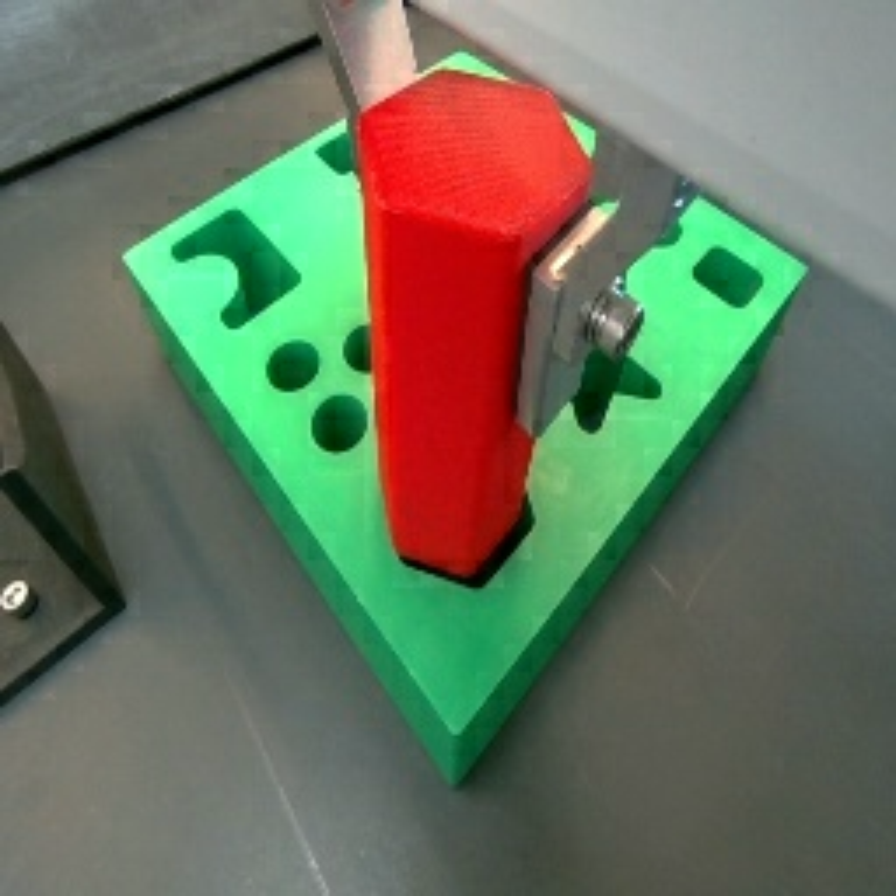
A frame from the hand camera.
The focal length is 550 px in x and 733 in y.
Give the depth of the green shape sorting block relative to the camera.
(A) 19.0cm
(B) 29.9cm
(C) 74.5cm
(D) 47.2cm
B
